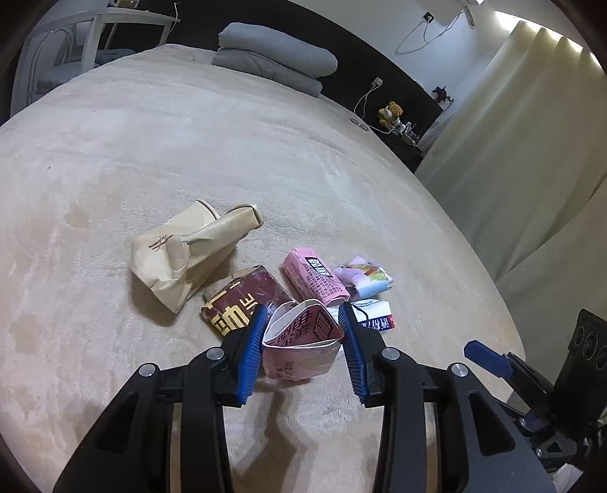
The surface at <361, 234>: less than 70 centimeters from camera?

yes

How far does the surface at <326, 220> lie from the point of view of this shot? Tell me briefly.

That's 28 centimeters.

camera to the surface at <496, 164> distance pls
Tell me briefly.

Roughly 111 centimeters.

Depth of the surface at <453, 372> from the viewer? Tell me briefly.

The surface at <453, 372> sits about 6 centimeters away.

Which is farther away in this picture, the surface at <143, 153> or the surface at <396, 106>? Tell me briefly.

The surface at <396, 106> is further.

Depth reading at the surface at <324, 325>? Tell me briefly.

12 centimeters or so.

